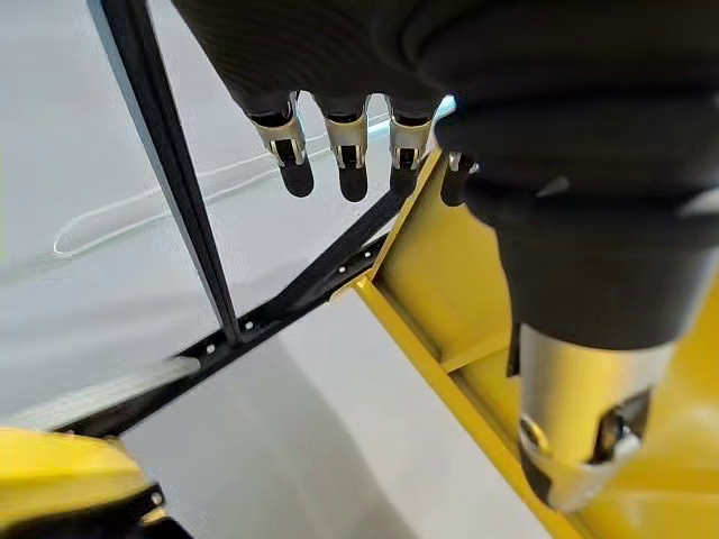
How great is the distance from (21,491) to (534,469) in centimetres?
27.4

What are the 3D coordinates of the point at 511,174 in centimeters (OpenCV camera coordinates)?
(2.7, -2.1, 6.5)

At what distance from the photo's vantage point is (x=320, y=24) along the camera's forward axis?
0.070 meters

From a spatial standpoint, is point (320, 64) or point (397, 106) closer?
point (320, 64)

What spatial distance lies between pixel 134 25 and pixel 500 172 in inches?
6.10

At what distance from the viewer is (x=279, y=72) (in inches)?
3.28

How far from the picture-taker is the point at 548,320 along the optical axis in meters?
0.077

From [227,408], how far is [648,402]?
57.3 centimetres

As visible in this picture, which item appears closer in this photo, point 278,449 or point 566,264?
point 566,264

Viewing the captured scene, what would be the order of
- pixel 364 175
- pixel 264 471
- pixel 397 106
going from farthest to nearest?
pixel 264 471 > pixel 364 175 > pixel 397 106

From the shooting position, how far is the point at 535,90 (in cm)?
5.5

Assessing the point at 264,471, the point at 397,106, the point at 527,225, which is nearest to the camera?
the point at 527,225

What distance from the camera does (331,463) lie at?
1.830 feet

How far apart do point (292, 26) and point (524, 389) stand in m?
0.103

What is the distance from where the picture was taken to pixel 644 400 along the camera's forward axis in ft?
0.275

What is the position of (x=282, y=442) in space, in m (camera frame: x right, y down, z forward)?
(-0.132, 0.239, 0.550)

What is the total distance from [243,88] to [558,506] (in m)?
0.159

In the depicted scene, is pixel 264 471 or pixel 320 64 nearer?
pixel 320 64

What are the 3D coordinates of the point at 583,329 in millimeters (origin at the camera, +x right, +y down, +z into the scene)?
(44, 8, 73)

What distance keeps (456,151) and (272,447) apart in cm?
56.6

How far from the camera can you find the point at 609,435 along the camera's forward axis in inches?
3.50

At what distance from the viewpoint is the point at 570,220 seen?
0.060 m

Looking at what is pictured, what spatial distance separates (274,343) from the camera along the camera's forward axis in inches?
24.81
